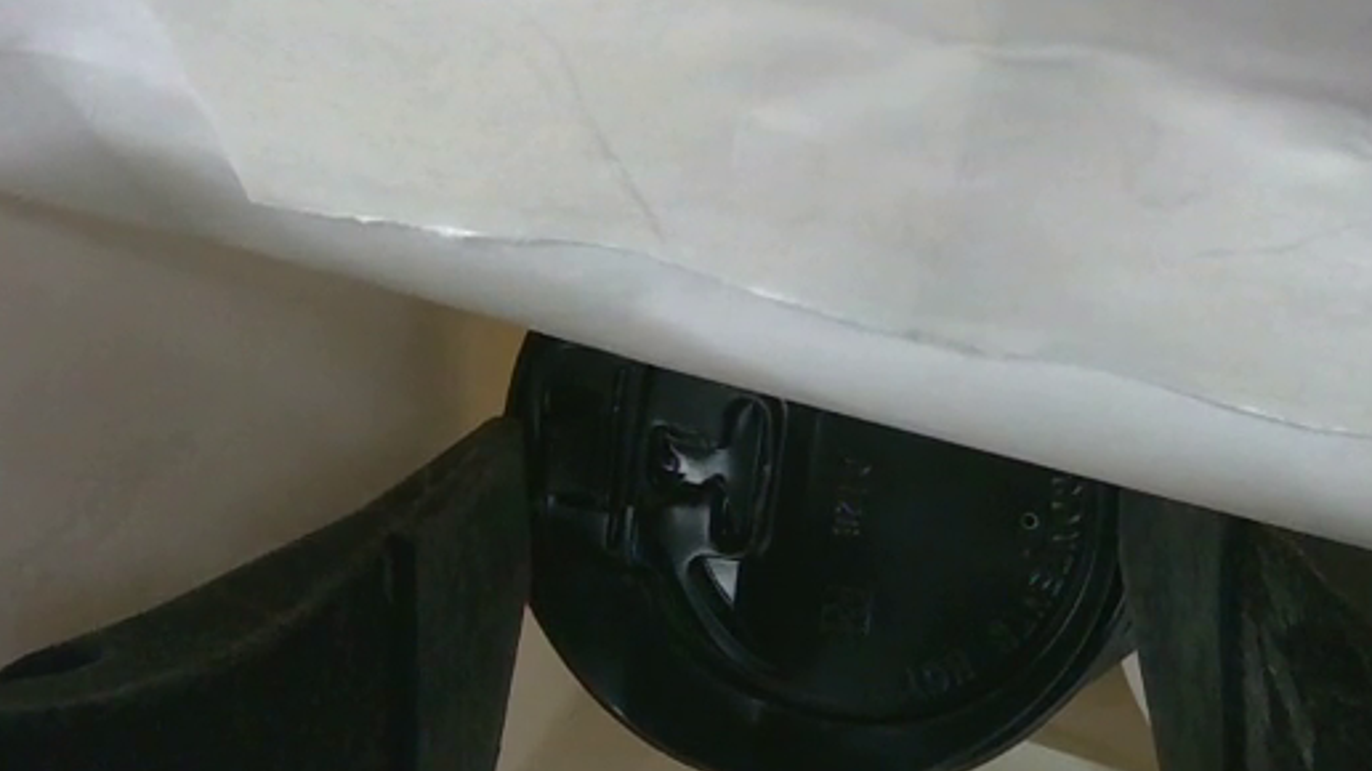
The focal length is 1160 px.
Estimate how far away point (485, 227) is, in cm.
8.6
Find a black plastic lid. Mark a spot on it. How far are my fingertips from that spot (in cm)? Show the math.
Where the fingertips would meet: at (825, 421), depth ≈ 15.0 cm
Black plastic lid: at (828, 588), depth ≈ 12.8 cm
Forward = object depth - fingertip depth = 12.8 - 15.0 = -2.2 cm
Right of the fingertips ≈ 0.1 cm
Down from the fingertips ≈ 1.6 cm
Distance = √(forward² + right² + down²) = √((-2.2)² + 0.1² + 1.6²) = 2.7 cm
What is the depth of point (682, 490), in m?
0.13
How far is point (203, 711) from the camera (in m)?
0.07
